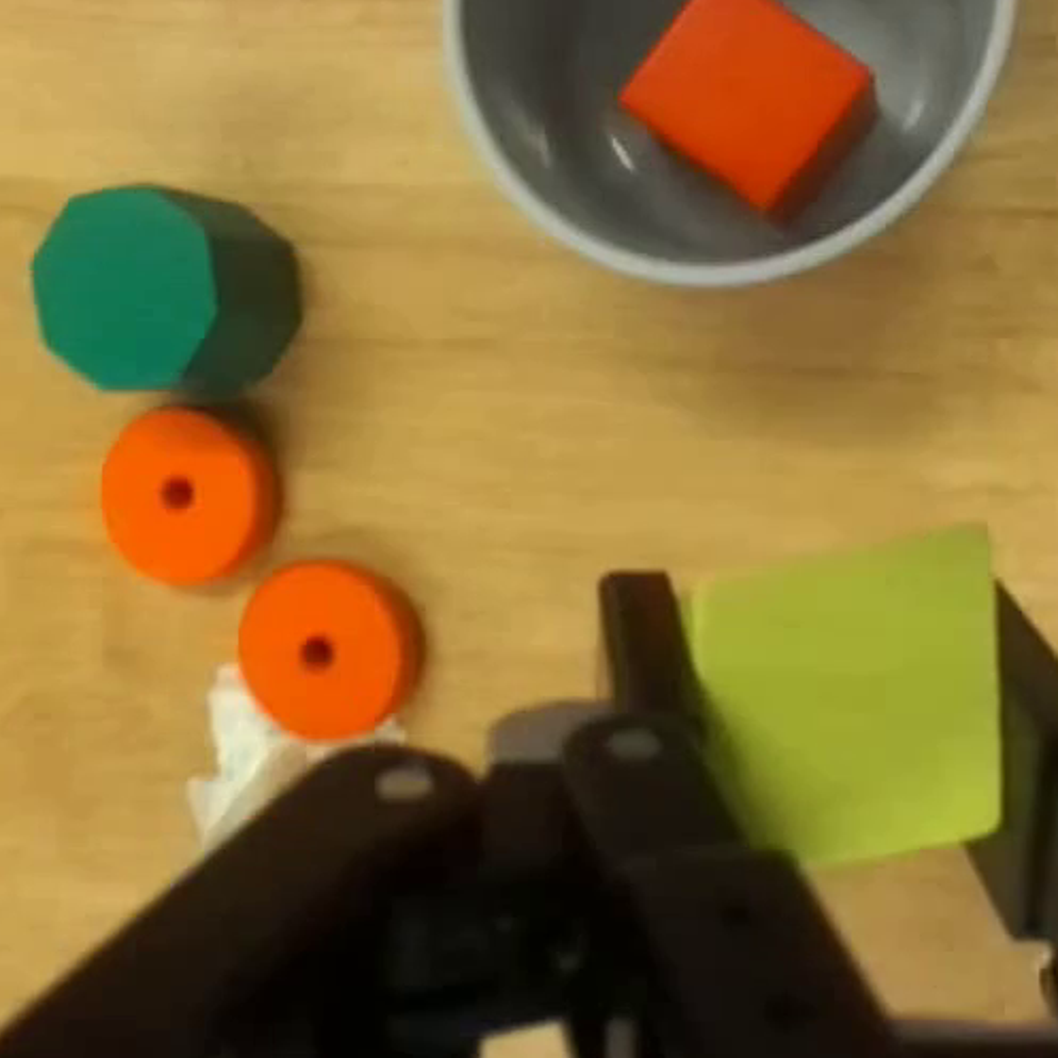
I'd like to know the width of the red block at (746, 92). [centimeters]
Roughly 3.6 centimeters.
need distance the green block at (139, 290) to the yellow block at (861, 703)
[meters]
I get 0.183 meters.
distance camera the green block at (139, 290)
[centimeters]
It's about 28.4 centimeters away.
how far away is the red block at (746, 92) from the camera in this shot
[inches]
Roughly 10.1 inches from the viewpoint.
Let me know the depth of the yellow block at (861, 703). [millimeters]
The yellow block at (861, 703) sits about 141 millimeters away.
